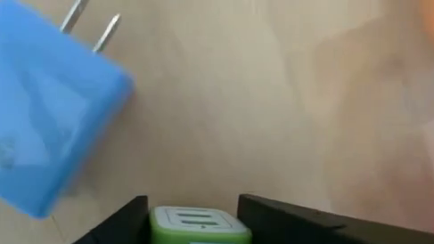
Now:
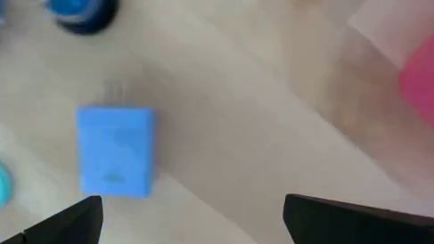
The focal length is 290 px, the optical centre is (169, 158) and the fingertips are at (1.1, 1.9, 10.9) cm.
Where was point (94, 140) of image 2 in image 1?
[0, 69]
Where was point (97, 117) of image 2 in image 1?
[31, 34]
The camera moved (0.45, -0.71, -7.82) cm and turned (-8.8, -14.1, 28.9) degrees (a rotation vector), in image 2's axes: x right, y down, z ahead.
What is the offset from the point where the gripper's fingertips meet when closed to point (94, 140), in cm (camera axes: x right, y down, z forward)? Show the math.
Match in image 1: (0, 69)
Lens distortion: small
With the camera's turn undone = (0, 69) rotated by (8.8, 14.1, -28.9) degrees = (49, 104)
Disparity in x = 49 − 94 = -45 px
Pixels from centre = 49 − 169 = -120 px
Depth = (focal length × move right − pixels from centre × move ahead) / disparity = (290 × 0.45 − (-120) × (-7.82)) / (-45) = (130.5 − 938.4) / (-45) = -807.9 / (-45) = 18.0 cm
Right of the camera = (x − centre x) × depth / focal length = (94 − 169) × 18.0 / 290 = -4.7 cm
Down from the camera = (y − centre y) × depth / focal length = (140 − 158) × 18.0 / 290 = -1.1 cm
From the fingertips = (right, down, depth) − fingertips = (-4.7, -1.1, 18.0) − (1.1, 1.9, 10.9) = (-5.8, -3.0, 7.1) cm
Between the fingers? no
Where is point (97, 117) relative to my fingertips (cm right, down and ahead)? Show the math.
Match in image 1: (31, 34)
Lens distortion: small
With the camera's turn undone = (31, 34) rotated by (8.8, 14.1, -28.9) degrees = (53, 59)
Disparity in y = 59 − 117 = -58 px
Pixels from centre = 59 − 158 = -99 px
Depth = (focal length × move down − pixels from centre × move ahead) / disparity = (290 × (-0.71) − (-99) × (-7.82)) / (-58) = (-205.9 − 774.18) / (-58) = -980.08 / (-58) = 16.9 cm
Right of the camera = (x − centre x) × depth / focal length = (97 − 169) × 16.9 / 290 = -4.2 cm
Down from the camera = (y − centre y) × depth / focal length = (117 − 158) × 16.9 / 290 = -2.4 cm
From the fingertips = (right, down, depth) − fingertips = (-4.2, -2.4, 16.9) − (1.1, 1.9, 10.9) = (-5.3, -4.3, 6.0) cm
Between the fingers? no
